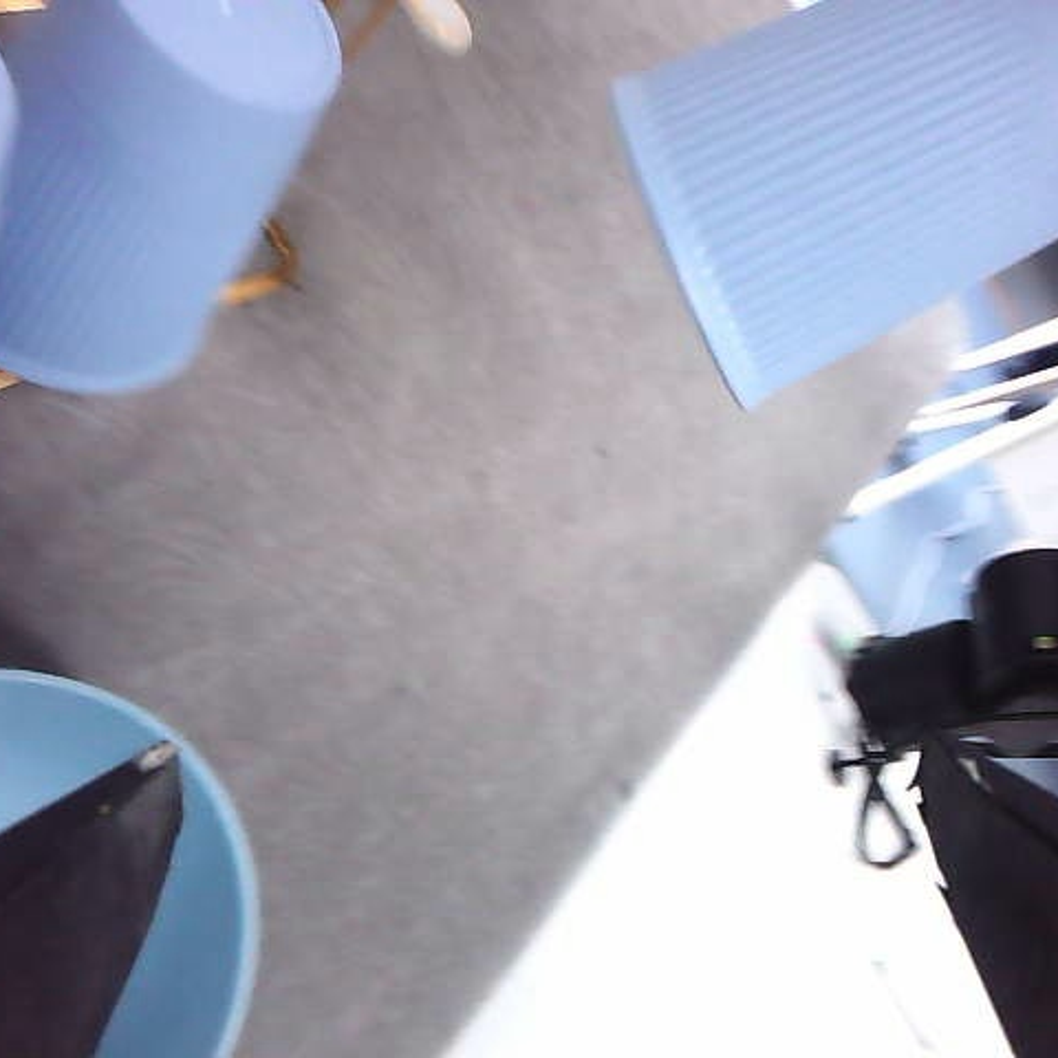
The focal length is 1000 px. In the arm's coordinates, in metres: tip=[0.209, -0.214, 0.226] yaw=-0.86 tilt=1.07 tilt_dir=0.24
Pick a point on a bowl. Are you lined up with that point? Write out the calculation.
Bowl: at (214, 902)
Spot straight below the gripper: (39, 970)
Error right in the image ≈ 0.024 m
Error up in the image ≈ 0.012 m
Image right, in the arm's axes = (cos(yaw), sin(yaw)) = (cos(-0.86), sin(-0.86)) = (0.652, -0.758)
Image up, in the arm's axes = (-sin(yaw), cos(yaw)) = (0.758, 0.652)
Move = error right * image right + error up * image up = 0.024 * (0.652, -0.758) + 0.012 * (0.758, 0.652) = (0.025, -0.010) m
New position = tip + move = (0.209, -0.214) + (0.025, -0.010) = (0.234, -0.224) m
Length of the move = sqrt(0.025^2 + (-0.010)^2) = 0.027 m
Lined up (within 0.02 m)? 0.027 >= 0.02, so no
